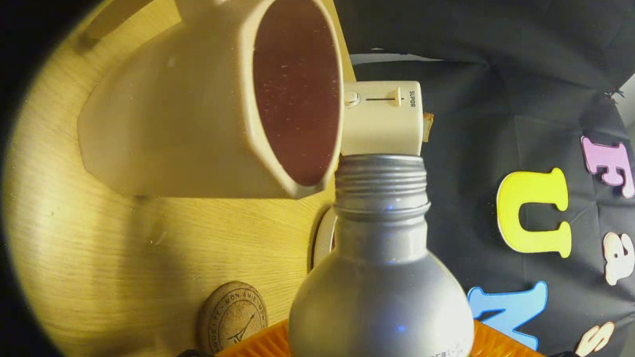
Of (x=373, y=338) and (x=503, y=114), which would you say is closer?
(x=373, y=338)

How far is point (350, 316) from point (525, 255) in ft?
2.367

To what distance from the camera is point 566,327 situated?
359 mm

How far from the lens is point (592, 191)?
48.8 cm

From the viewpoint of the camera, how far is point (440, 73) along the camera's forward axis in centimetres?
77.7

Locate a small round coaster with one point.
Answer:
(231, 316)

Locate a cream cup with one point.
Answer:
(196, 113)

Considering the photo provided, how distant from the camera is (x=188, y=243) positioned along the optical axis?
13.3cm

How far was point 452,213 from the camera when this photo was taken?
1.984 feet

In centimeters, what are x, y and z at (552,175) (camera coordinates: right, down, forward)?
(70.8, -4.2, 55.2)

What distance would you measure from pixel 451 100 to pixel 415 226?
2.718 feet

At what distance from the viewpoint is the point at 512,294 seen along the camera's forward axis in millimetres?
470

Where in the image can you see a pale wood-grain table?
(102, 264)

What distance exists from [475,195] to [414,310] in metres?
0.674

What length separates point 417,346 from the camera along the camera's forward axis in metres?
0.054

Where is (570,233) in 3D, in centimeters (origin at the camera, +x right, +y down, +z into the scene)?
(73.9, 16.3, 47.1)

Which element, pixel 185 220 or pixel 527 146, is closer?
pixel 185 220

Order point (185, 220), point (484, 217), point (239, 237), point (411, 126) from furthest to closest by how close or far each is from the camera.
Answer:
point (484, 217) > point (411, 126) > point (239, 237) > point (185, 220)

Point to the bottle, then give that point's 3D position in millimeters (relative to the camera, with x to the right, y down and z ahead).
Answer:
[382,295], at (17, 38, 64)

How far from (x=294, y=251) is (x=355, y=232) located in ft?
0.659

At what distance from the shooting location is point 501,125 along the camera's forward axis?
0.654 meters
